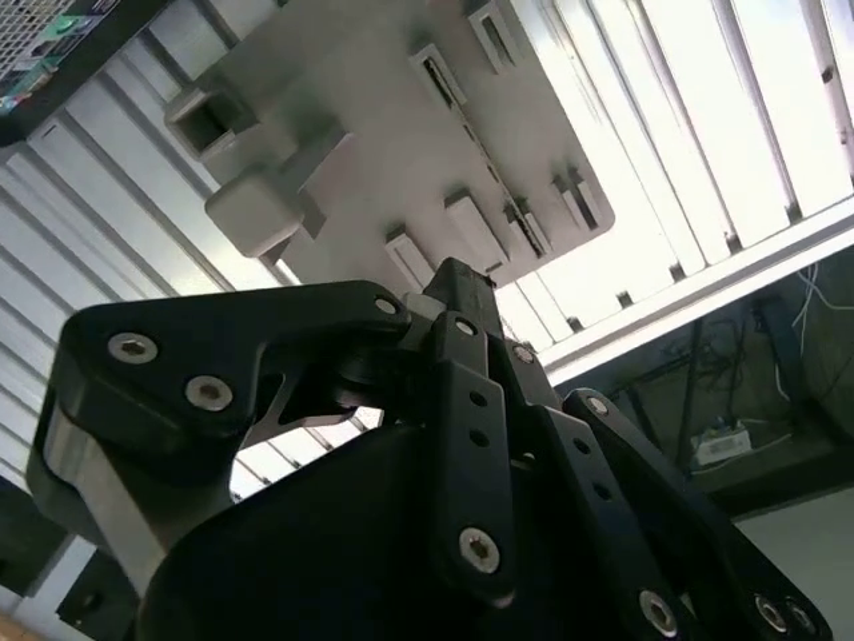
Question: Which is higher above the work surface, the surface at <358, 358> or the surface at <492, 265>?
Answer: the surface at <358, 358>

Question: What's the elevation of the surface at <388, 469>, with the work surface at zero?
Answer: around 28.1 cm

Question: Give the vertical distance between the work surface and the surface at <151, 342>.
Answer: around 27.5 cm

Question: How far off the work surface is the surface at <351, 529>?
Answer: around 29.4 cm

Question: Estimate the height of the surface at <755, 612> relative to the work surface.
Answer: around 29.3 cm

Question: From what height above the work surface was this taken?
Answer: around 33.8 cm

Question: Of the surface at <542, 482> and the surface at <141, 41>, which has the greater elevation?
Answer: the surface at <542, 482>

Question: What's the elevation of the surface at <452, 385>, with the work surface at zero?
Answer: around 26.4 cm

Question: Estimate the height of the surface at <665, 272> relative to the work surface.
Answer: around 0.0 cm

